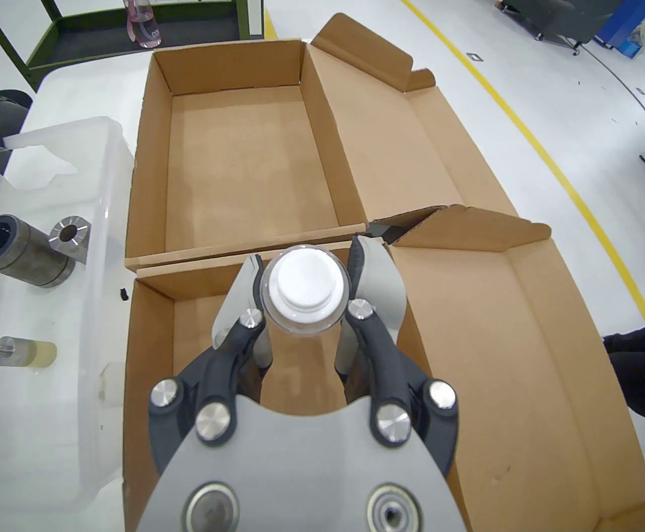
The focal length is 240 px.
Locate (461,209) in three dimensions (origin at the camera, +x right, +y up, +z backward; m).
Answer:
(0.123, 0.041, -0.198)

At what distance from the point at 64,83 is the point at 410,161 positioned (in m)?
0.59

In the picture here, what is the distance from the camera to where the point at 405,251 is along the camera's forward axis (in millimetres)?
219

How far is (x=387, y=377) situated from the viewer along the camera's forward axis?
67 millimetres

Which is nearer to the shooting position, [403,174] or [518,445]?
[518,445]

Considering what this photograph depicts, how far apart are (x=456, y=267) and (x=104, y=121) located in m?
0.37

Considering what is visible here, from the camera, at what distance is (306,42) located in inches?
13.10

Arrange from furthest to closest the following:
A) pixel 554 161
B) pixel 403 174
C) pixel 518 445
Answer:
pixel 554 161 → pixel 403 174 → pixel 518 445

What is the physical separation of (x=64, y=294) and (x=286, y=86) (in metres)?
0.41

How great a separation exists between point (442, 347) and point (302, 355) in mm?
128

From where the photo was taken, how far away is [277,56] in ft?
1.13

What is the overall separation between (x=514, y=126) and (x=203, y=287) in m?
1.97

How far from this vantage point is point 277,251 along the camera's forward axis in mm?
207

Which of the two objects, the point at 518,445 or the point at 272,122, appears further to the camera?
the point at 272,122

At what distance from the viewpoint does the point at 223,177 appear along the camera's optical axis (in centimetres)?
31.2

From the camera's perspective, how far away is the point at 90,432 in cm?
12.6

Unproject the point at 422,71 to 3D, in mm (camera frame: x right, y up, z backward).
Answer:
(189, 330, -403)

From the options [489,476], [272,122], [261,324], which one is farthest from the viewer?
[272,122]

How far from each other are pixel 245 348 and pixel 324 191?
0.864 feet

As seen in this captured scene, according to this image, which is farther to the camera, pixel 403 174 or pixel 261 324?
pixel 403 174

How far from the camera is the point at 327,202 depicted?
1.005 feet

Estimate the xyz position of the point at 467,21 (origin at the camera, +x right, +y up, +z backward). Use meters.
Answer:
(1.429, 2.214, -2.016)

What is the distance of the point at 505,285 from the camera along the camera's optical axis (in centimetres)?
27.2
